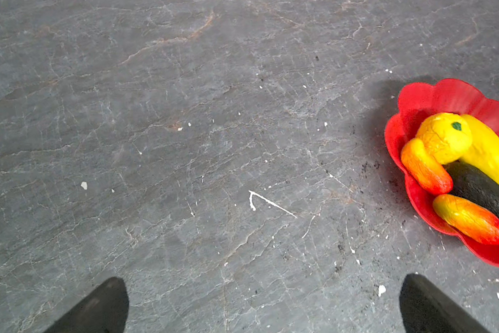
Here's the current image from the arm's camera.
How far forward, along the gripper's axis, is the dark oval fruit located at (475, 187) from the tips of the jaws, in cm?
Roughly 24.7 centimeters ahead of the tips.

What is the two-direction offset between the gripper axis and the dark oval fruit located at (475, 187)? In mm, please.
Move the gripper 285 millimeters to the right and 141 millimeters down.

